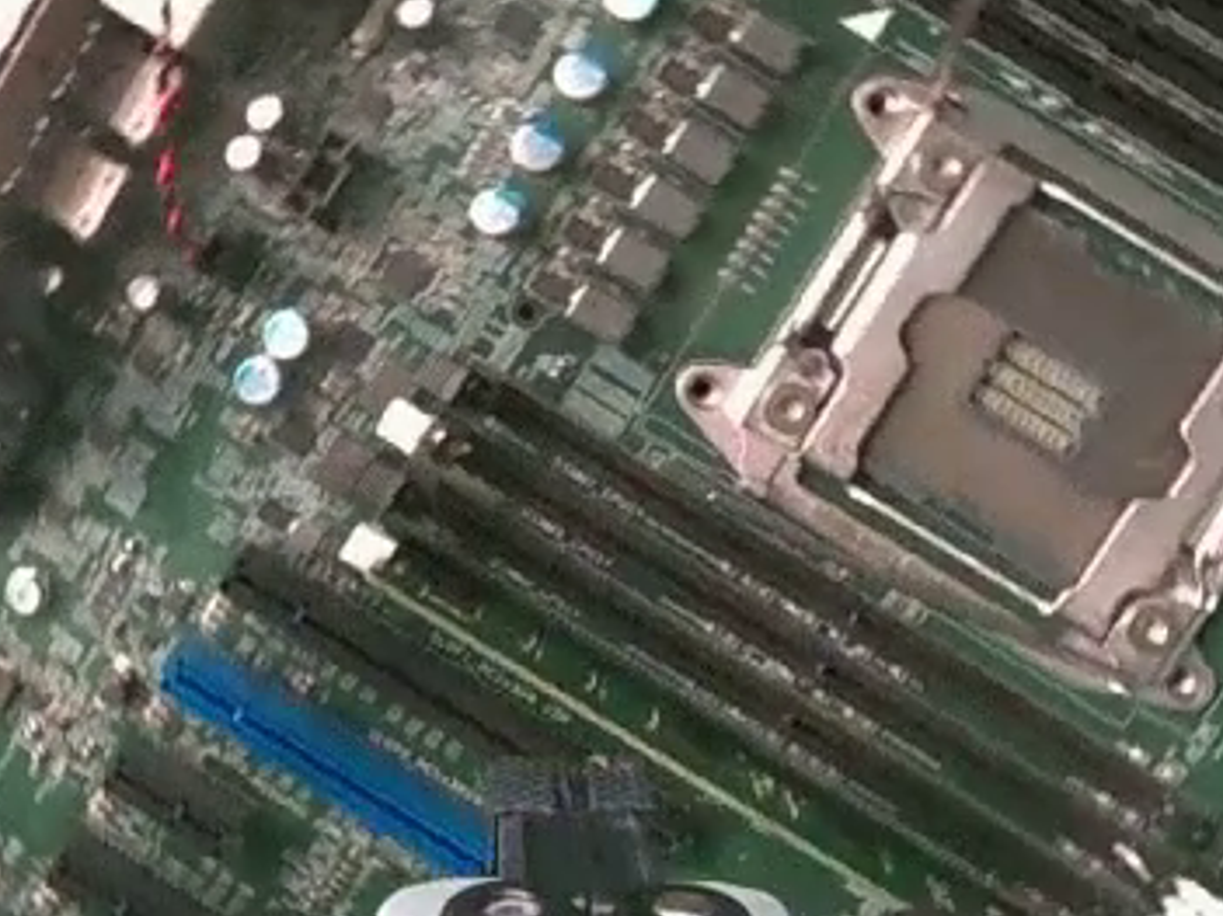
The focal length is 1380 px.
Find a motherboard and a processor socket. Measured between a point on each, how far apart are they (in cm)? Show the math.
Motherboard: pixel (1019, 461), depth ≈ 22.6 cm
Processor socket: pixel (1033, 374), depth ≈ 22.8 cm
Difference across the image ≈ 1.5 cm
Depth difference = 22.8 - 22.6 = 0.2 cm
Distance = √(difference across the image² + depth difference²) = √(1.5² + 0.2²) = 1.5 cm
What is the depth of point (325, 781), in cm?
23.2
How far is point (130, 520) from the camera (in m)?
0.242
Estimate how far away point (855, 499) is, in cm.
22.9
